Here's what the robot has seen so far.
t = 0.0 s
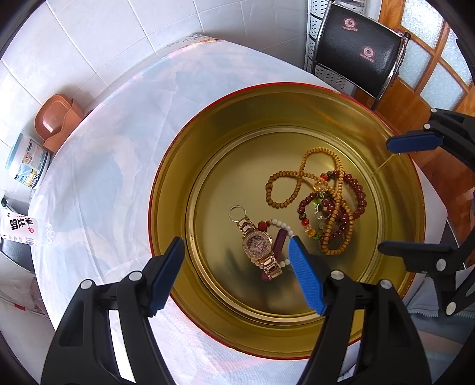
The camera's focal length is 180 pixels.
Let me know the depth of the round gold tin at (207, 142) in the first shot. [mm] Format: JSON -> {"estimate_mm": 206}
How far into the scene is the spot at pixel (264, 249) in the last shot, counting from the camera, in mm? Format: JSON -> {"estimate_mm": 177}
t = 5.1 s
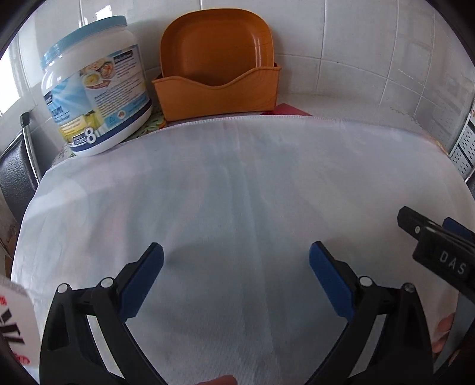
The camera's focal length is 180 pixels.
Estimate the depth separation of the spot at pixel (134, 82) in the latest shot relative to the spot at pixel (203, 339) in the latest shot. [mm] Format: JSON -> {"estimate_mm": 72}
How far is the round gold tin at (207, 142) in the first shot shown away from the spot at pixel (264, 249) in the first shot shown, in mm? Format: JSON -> {"estimate_mm": 135}
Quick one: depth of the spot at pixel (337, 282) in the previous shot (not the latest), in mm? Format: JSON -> {"estimate_mm": 66}
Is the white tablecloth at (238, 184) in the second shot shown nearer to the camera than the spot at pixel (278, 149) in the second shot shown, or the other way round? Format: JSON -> {"estimate": "white tablecloth at (238, 184) in the second shot shown"}
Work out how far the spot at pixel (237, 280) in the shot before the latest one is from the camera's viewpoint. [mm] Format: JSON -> {"estimate_mm": 189}
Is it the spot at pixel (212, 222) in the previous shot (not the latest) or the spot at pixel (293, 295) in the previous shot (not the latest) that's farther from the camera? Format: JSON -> {"estimate": "spot at pixel (212, 222) in the previous shot (not the latest)"}
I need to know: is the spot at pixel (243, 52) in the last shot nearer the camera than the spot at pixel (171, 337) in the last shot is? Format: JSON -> {"estimate": false}
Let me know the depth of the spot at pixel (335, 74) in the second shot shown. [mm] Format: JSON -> {"estimate_mm": 249}
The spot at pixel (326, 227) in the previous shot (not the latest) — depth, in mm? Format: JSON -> {"estimate_mm": 185}
